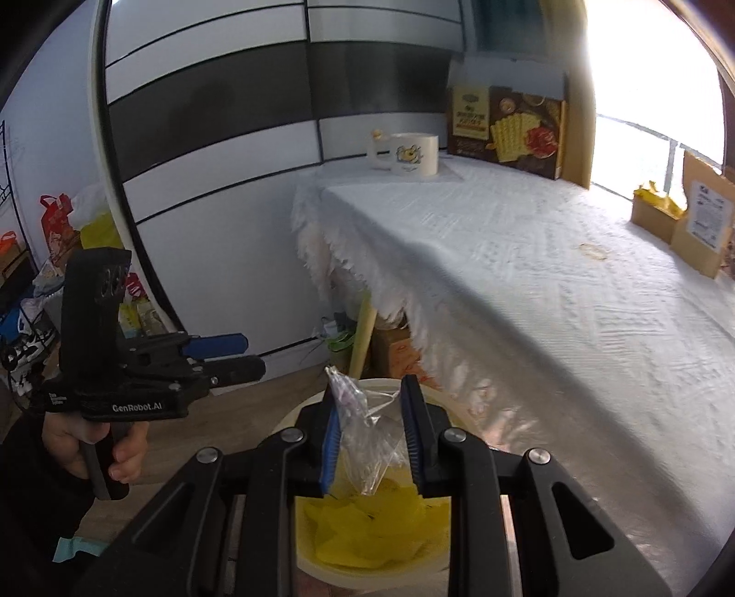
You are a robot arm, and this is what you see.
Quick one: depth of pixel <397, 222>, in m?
0.317 metres
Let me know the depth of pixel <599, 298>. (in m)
0.188 metres
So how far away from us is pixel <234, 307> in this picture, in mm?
808 millimetres
